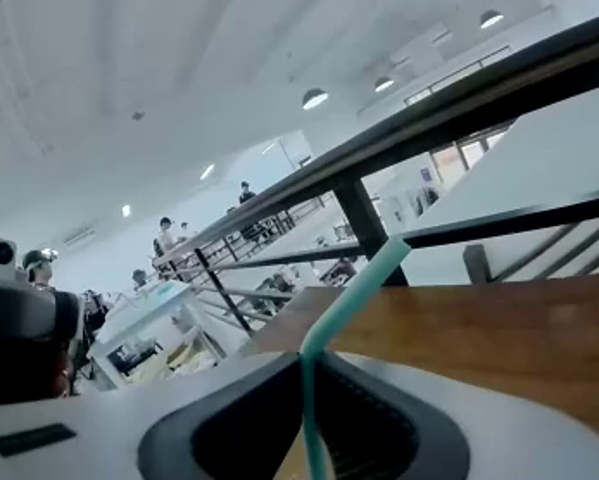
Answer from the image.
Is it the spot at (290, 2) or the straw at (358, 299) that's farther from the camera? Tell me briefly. the spot at (290, 2)
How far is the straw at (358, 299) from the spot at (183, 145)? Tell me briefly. Estimated: 4.89 m.
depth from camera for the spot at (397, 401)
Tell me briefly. Maybe 0.07 m.
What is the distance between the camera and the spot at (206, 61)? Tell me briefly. Estimated at 3.55 m.
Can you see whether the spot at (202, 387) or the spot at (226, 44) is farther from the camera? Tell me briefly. Looks like the spot at (226, 44).
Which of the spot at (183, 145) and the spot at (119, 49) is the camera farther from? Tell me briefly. The spot at (183, 145), I'd say.
